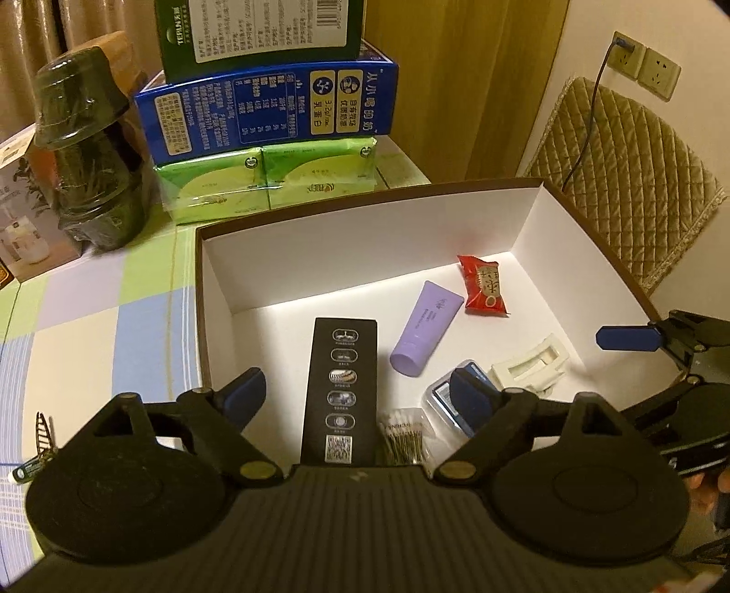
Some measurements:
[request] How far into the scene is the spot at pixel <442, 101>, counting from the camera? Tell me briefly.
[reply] It's 0.589 metres away.
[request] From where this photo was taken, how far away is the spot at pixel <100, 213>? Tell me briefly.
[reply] Estimated at 0.300 metres.
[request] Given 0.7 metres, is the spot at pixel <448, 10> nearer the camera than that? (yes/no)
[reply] yes
